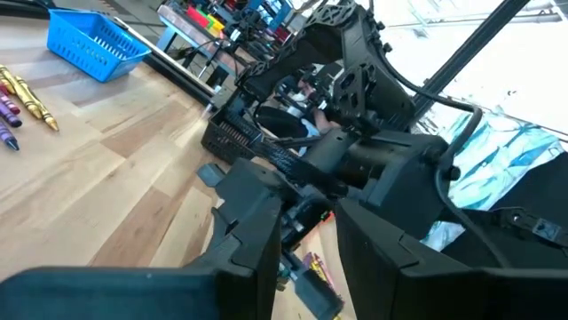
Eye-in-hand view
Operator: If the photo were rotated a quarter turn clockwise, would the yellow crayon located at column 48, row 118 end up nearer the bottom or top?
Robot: Top
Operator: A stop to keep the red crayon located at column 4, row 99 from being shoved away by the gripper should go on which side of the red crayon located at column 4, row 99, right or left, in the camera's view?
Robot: Left
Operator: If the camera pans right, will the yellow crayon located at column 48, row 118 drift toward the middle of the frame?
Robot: No
